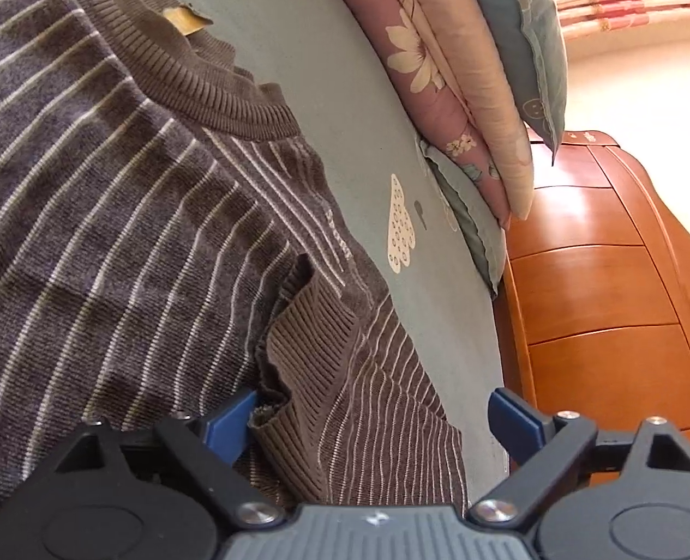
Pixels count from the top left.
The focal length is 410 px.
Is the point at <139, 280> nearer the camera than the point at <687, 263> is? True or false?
true
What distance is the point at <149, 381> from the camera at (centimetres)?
The z-distance from the camera to the point at <149, 381> is 12.0 centimetres.
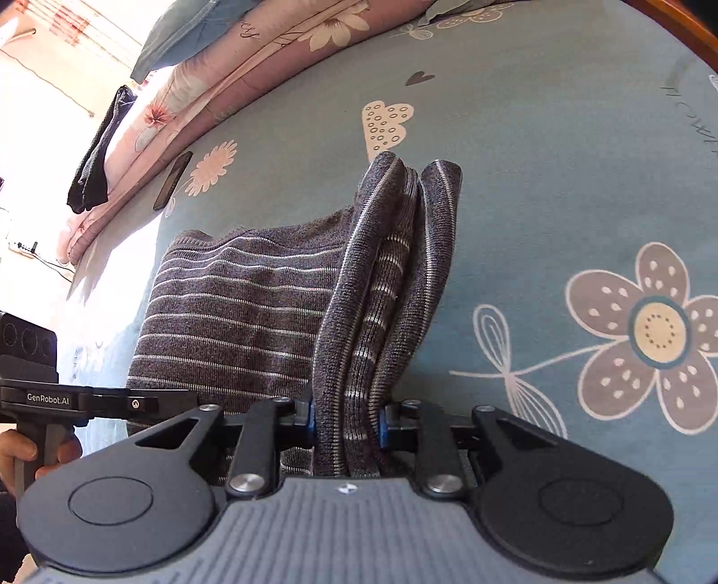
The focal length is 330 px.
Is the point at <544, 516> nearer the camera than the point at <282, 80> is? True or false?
true
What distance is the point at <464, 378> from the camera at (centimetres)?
The z-distance from the camera to the point at <464, 378> is 23.8 centimetres.
